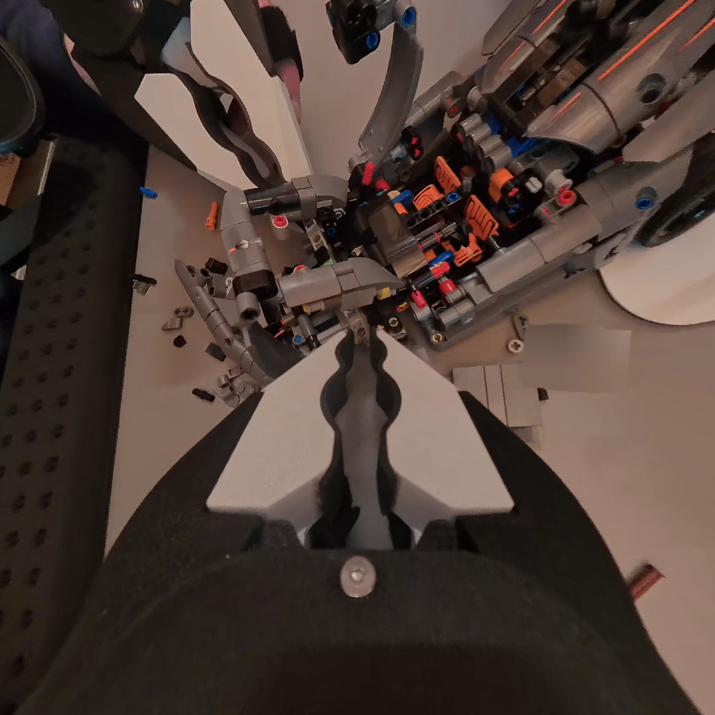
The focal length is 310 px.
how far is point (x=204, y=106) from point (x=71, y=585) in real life Approx. 11.2 in.
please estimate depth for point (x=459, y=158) Approx. 6.3 in.
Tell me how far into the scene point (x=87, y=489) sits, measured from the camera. Approx. 8.1 in.
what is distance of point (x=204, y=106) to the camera Approx. 6.5 in.
